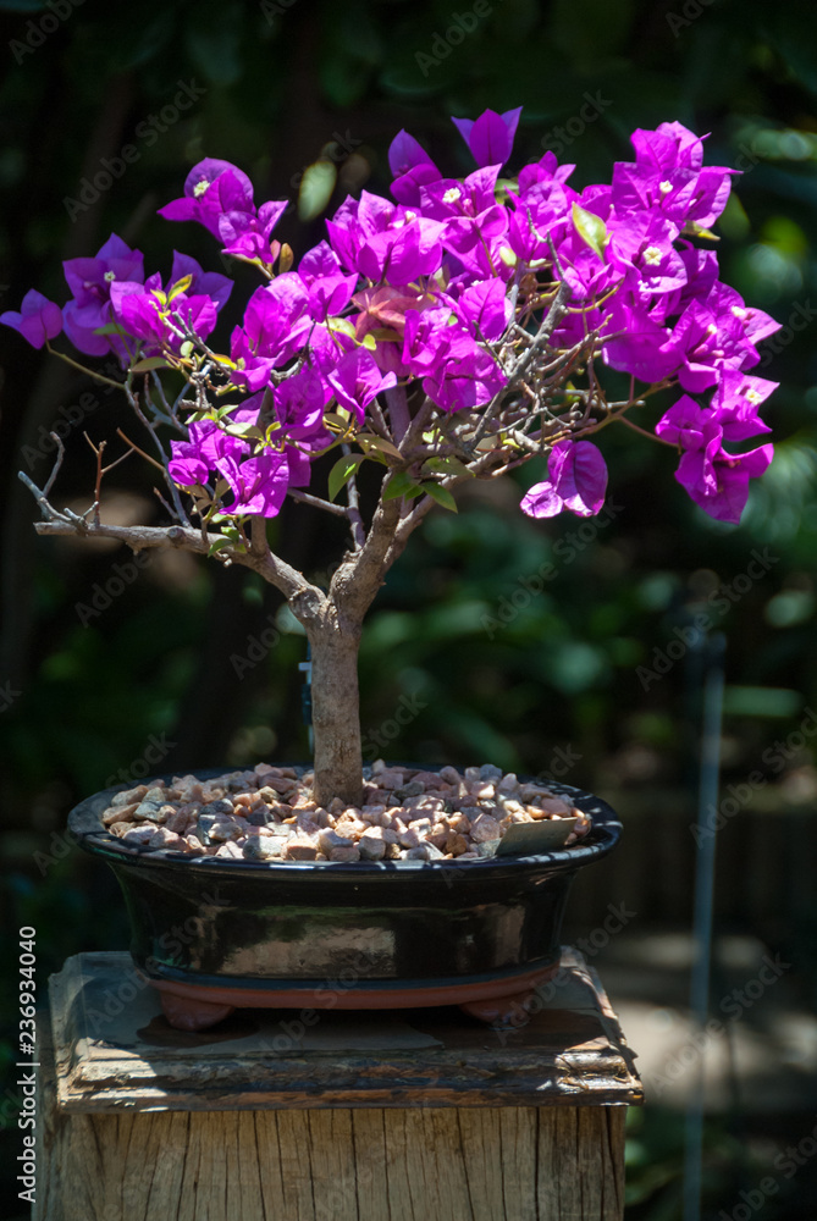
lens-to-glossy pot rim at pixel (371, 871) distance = 1114 millimeters
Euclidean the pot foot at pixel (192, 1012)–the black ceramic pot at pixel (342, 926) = 120 millimeters
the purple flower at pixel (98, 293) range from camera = 1225 millimeters
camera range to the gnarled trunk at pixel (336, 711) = 1254 millimeters
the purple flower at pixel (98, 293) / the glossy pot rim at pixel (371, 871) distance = 424 millimeters
